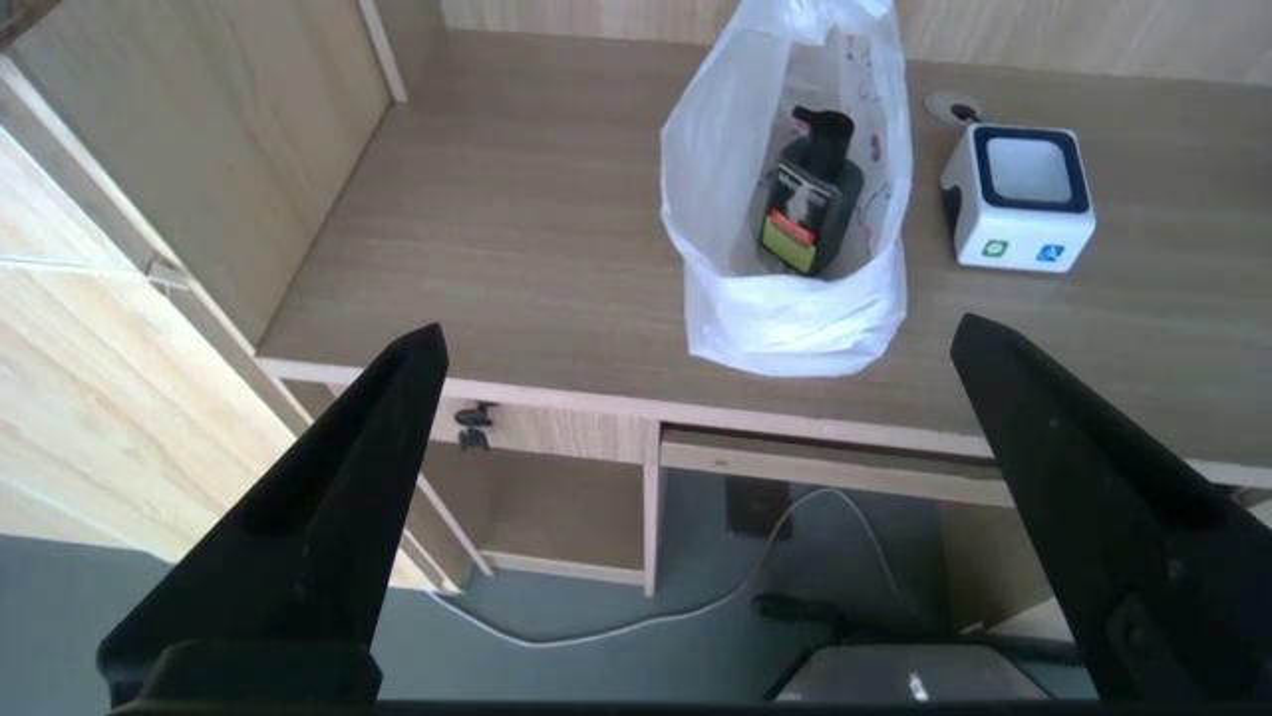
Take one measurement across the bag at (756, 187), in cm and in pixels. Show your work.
Actual size ≈ 16.5 cm
Endpoints: (662, 187), (909, 187)
Size in the image = 909 - 662 = 247 px
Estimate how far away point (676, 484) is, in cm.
117.6
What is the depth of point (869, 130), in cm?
49.4
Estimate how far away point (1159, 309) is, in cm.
52.8
